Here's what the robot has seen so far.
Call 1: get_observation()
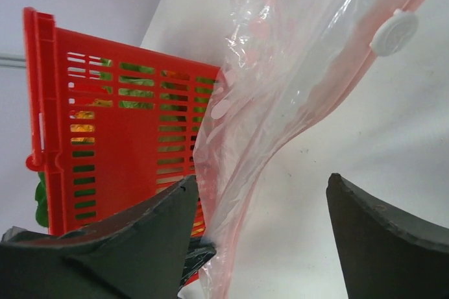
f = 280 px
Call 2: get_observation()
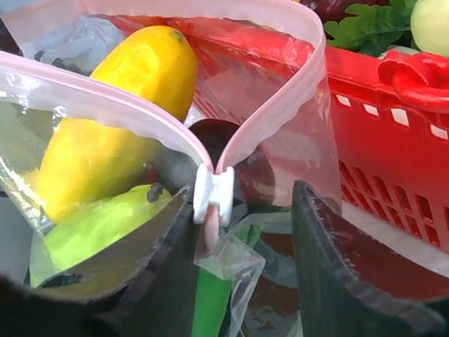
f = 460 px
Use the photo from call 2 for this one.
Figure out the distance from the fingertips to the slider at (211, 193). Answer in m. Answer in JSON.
{"estimate_m": 0.021}
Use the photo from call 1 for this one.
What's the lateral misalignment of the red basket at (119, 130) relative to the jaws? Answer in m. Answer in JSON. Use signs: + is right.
{"right_m": -0.174}
